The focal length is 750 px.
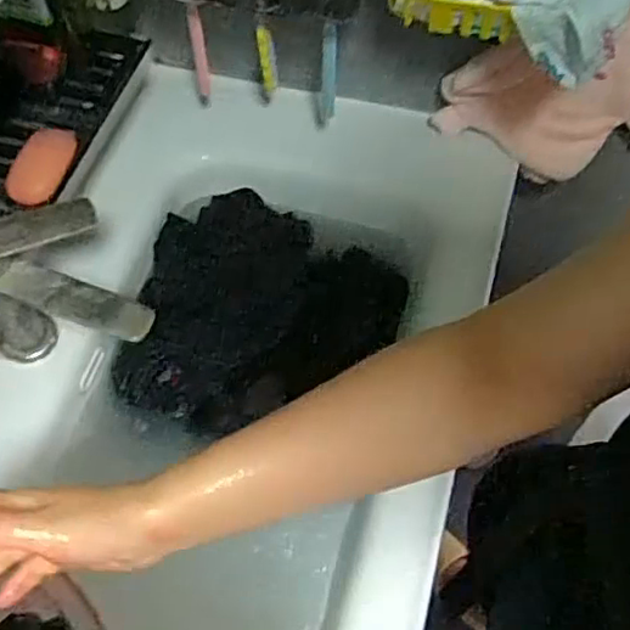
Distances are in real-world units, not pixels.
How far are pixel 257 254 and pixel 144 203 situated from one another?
0.492 feet

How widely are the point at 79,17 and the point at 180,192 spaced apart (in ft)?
0.753

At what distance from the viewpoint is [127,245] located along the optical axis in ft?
2.849

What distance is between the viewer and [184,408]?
0.789 meters

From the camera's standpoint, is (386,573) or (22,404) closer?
(386,573)

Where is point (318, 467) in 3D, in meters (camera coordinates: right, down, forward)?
(0.001, 0.088, 0.439)

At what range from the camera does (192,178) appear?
2.921 ft

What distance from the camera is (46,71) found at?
2.250 ft

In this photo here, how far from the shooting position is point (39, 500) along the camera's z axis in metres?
0.412

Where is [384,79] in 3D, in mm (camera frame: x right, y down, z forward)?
(82, -282, 901)

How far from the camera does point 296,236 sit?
873 mm

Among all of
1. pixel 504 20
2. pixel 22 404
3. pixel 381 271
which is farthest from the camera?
pixel 381 271

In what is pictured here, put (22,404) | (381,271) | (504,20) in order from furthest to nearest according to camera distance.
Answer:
(381,271) → (22,404) → (504,20)

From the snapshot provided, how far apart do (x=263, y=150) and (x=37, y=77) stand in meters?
0.298

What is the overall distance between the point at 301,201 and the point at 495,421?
0.503 meters

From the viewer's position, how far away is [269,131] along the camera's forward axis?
91.4cm

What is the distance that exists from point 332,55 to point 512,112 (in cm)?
20.8

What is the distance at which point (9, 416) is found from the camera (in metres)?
0.720

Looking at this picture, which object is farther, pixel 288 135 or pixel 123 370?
pixel 288 135

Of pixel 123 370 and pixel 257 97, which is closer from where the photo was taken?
pixel 123 370

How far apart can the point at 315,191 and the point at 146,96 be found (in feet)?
0.802

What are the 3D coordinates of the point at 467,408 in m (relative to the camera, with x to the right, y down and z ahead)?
(0.086, 0.052, 0.437)

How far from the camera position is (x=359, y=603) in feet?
2.064
